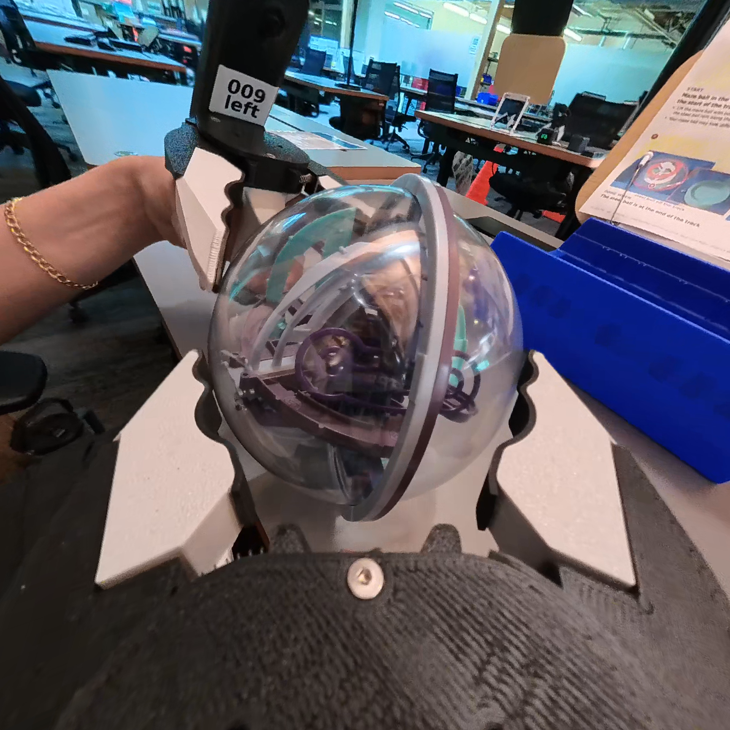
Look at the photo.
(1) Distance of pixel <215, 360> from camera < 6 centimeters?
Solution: Nope.
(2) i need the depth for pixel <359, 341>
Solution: 10.1 centimeters.
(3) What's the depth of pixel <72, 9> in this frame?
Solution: 401.9 centimeters.
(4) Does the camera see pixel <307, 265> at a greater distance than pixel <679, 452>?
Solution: Nope.
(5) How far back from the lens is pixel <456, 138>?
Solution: 192.0 centimeters.
